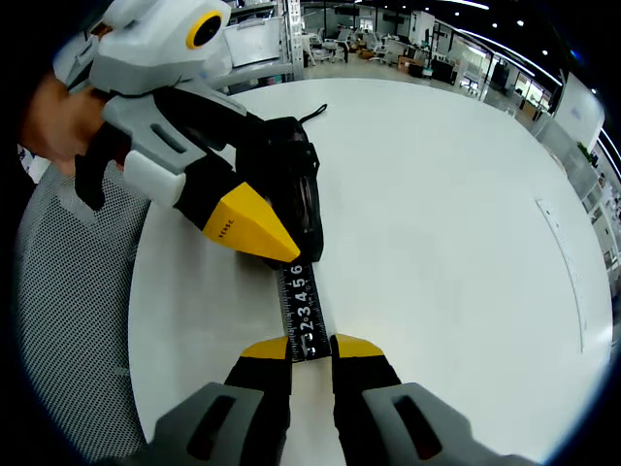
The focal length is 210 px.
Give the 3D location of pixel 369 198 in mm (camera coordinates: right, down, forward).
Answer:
(51, -38, 183)

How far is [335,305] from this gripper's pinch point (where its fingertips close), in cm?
2.3

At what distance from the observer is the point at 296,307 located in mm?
120

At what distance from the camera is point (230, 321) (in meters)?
0.132

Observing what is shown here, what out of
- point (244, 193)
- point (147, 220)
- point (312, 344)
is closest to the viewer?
point (244, 193)

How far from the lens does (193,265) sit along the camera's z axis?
0.155 meters

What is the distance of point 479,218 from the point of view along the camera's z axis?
169 mm

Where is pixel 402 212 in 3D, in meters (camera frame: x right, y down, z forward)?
(0.080, -0.025, 0.174)

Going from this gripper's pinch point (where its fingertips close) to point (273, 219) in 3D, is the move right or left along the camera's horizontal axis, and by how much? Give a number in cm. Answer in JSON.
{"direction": "left", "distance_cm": 2.4}

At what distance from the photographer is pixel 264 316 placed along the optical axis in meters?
0.134

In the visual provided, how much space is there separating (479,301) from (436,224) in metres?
0.082

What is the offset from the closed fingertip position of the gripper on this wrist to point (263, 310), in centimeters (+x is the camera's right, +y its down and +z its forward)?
(-4.0, -1.2, 1.1)

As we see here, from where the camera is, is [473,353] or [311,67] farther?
[311,67]

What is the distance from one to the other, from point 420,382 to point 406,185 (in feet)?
0.589

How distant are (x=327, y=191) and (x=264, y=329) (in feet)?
0.429

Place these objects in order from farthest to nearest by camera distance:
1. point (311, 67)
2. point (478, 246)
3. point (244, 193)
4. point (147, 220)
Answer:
point (311, 67)
point (147, 220)
point (478, 246)
point (244, 193)

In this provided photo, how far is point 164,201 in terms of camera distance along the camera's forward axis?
0.243ft

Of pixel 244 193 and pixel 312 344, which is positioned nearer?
pixel 244 193

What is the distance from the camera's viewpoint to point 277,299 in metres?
0.140

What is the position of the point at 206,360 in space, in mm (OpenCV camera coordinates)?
(-79, 89, 116)

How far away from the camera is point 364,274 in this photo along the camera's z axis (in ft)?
0.483

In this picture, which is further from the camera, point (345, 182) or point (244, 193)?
point (345, 182)

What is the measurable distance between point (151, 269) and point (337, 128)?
10.92 inches

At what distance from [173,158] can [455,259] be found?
8.18 inches

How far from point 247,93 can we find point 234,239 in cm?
43.1

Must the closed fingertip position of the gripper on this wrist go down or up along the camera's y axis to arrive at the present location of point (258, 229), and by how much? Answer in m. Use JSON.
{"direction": "up", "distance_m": 0.067}

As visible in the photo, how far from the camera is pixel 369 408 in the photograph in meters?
0.046
